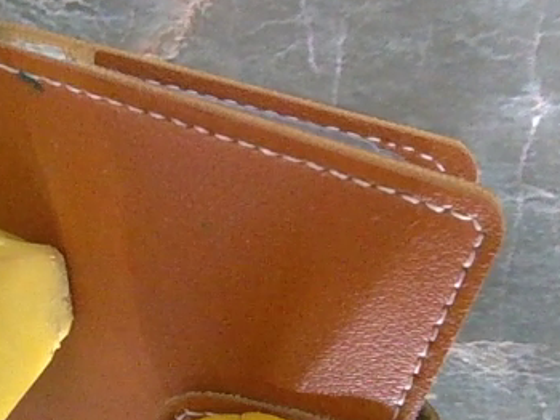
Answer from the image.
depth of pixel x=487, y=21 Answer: 0.085 meters
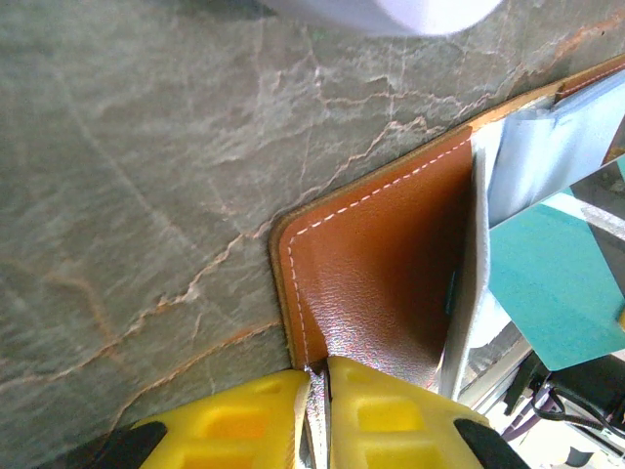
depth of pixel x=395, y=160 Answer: 0.081 meters
